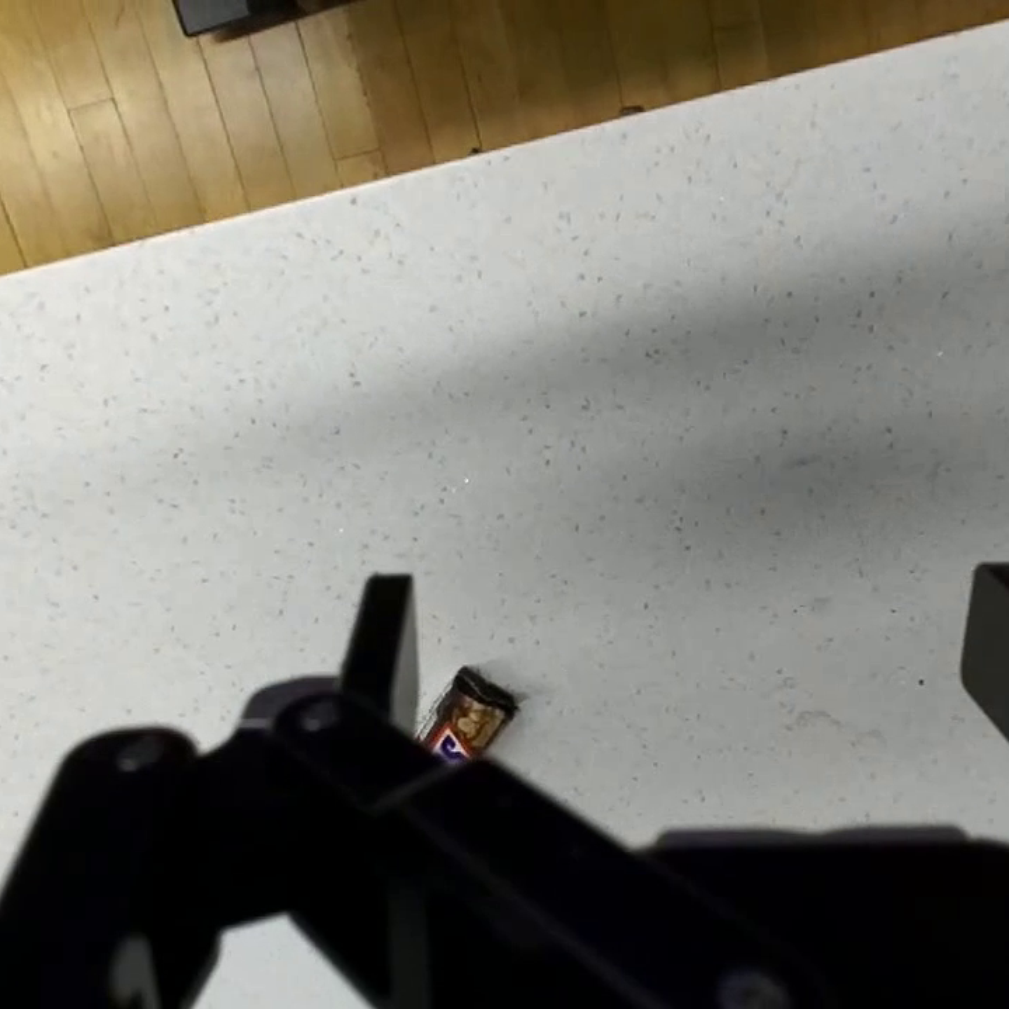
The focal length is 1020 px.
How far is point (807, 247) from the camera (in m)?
0.425
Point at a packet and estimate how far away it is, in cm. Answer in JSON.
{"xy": [471, 716], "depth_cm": 47.2}
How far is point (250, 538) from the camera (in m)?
0.465
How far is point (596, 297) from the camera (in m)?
0.430
